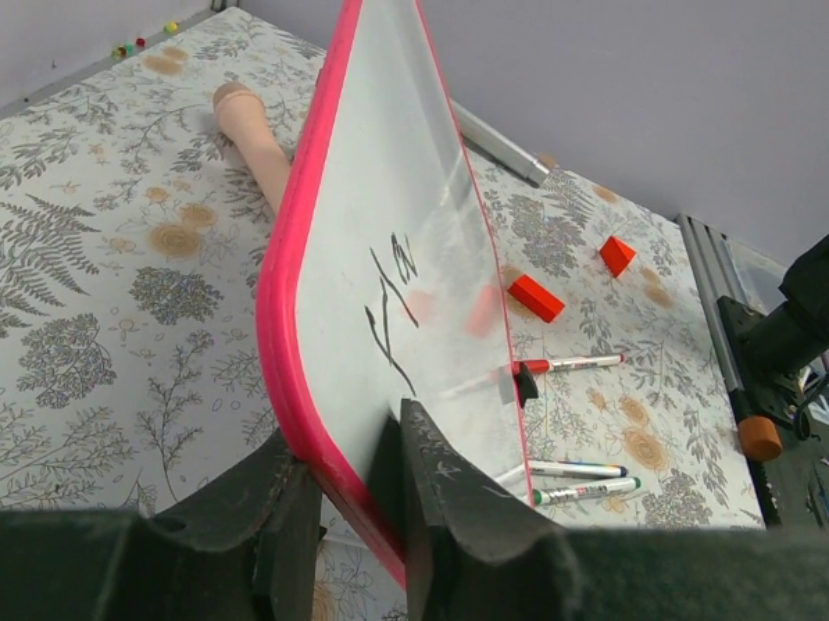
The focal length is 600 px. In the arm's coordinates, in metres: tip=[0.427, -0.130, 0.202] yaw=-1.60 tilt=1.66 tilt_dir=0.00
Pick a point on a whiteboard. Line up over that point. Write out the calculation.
Whiteboard: pixel (382, 316)
Where the gripper would land: (358, 415)
Error right in the picture ≈ 0.003 m
Error up in the picture ≈ 0.026 m
Picture right, in the arm's axes = (cos(yaw), sin(yaw)) = (cos(-1.60), sin(-1.60)) = (-0.029, -1.000)
Picture up, in the arm's axes = (-sin(yaw), cos(yaw)) = (1.000, -0.029)
Move = error right * picture right + error up * picture up = 0.003 * (-0.029, -1.000) + 0.026 * (1.000, -0.029) = (0.026, -0.004) m
Goal = tip + move = (0.427, -0.130) + (0.026, -0.004) = (0.453, -0.134) m
Length of the move = sqrt(0.026^2 + (-0.004)^2) = 0.026 m
Lined up before moving (within 0.02 m)? 0.026 >= 0.02, so no
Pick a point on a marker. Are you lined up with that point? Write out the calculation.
Marker: pixel (611, 486)
Where the gripper would land: (358, 415)
Error right in the picture ≈ 0.255 m
Error up in the picture ≈ 0.142 m (measured in the arm's xy plane; from this camera angle, the point appears below the landing spot)
Picture right, in the arm's axes = (cos(yaw), sin(yaw)) = (cos(-1.60), sin(-1.60)) = (-0.029, -1.000)
Picture up, in the arm's axes = (-sin(yaw), cos(yaw)) = (1.000, -0.029)
Move = error right * picture right + error up * picture up = 0.255 * (-0.029, -1.000) + 0.142 * (1.000, -0.029) = (0.135, -0.259) m
Goal = tip + move = (0.427, -0.130) + (0.135, -0.259) = (0.562, -0.389) m
Length of the move = sqrt(0.135^2 + (-0.259)^2) = 0.292 m
Lined up (within 0.02 m)? 0.292 >= 0.02, so no
